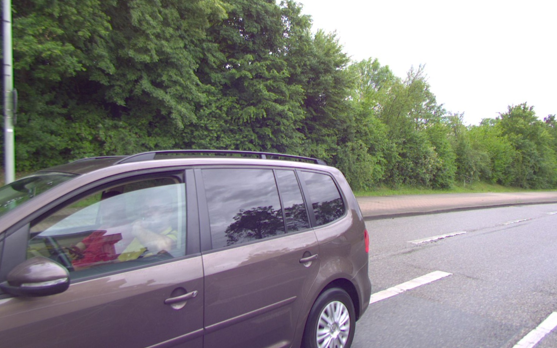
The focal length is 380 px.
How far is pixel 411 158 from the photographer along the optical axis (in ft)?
92.5

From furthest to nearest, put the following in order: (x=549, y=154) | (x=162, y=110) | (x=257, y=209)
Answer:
1. (x=549, y=154)
2. (x=162, y=110)
3. (x=257, y=209)

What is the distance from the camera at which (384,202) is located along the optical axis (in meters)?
17.5

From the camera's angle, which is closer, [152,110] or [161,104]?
[161,104]

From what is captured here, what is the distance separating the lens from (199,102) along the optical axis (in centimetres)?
1649

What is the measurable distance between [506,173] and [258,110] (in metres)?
33.9

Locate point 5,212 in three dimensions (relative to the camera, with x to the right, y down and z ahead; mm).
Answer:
(-1997, 269, 2670)

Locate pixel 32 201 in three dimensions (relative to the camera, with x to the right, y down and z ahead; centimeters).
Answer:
(-188, 20, 279)

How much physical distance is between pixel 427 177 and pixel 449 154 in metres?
4.49

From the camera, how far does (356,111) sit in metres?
25.1

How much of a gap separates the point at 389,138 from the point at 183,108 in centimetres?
1685

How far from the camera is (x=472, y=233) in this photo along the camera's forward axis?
33.3 ft

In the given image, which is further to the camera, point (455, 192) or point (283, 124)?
point (455, 192)

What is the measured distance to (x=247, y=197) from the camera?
3.65m

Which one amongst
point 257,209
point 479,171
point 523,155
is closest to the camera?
point 257,209

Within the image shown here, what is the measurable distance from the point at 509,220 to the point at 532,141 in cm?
3574

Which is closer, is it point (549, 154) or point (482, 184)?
point (482, 184)

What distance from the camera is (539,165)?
45.5 meters

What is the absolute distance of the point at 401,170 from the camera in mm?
27860

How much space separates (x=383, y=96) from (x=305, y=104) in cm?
800

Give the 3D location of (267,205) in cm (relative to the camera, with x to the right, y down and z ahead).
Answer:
(-10, 28, 349)

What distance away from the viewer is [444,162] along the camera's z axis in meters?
30.6

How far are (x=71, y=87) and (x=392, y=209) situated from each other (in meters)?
17.0
